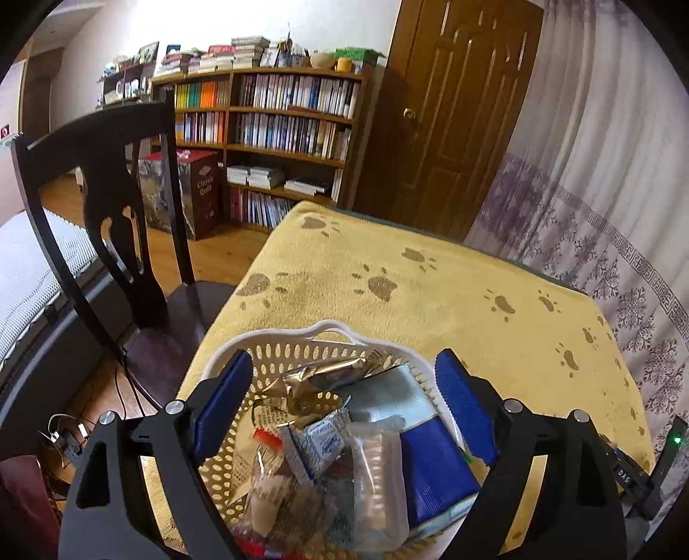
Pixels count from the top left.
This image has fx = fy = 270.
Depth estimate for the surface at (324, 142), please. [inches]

53.5 in

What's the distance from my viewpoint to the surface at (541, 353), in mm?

311 mm

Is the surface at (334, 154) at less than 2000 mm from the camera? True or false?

true

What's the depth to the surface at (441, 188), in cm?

152.2 cm

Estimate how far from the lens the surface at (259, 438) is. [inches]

4.2 in

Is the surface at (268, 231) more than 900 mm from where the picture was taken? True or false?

true

